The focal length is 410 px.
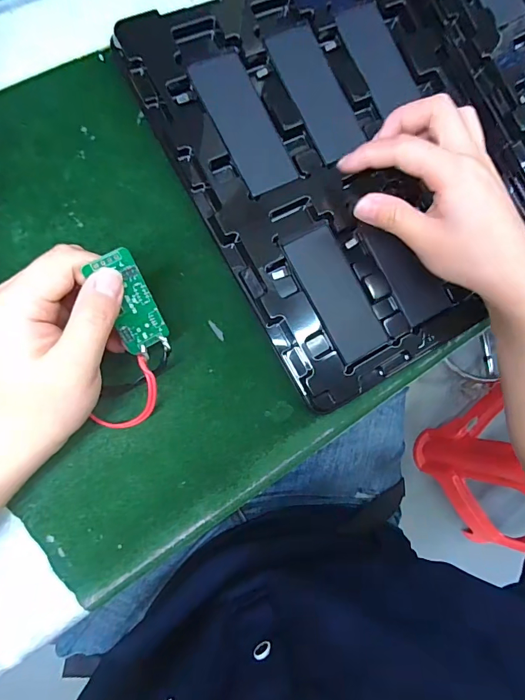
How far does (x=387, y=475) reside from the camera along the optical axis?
51.1 cm

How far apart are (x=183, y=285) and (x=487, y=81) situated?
272 millimetres

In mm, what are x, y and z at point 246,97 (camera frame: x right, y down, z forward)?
(-10, -168, 295)

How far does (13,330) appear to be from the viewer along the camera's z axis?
0.195 m

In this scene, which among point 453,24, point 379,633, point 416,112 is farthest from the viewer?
point 453,24

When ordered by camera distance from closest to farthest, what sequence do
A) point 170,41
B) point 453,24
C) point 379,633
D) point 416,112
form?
point 379,633 < point 416,112 < point 170,41 < point 453,24

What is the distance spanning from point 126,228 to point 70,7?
0.150 metres

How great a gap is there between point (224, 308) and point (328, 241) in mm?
86

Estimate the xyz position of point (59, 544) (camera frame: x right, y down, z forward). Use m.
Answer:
(-0.123, 0.120, 0.248)

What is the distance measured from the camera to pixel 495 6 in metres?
0.318

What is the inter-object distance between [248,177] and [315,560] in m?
0.292

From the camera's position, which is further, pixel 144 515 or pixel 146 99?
pixel 146 99

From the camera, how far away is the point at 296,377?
27.4 centimetres

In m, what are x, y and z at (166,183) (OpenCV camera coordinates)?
(-0.063, -0.109, 0.290)

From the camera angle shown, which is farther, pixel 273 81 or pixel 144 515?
pixel 273 81

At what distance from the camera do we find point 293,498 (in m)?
0.490

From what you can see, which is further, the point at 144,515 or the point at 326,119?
the point at 326,119

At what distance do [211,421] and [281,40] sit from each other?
26.5 cm

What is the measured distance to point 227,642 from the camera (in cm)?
25.5

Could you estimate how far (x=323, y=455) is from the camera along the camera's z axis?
0.504m

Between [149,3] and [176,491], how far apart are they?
1.076 feet

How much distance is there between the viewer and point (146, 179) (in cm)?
28.9

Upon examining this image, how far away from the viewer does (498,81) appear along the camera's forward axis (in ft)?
1.026
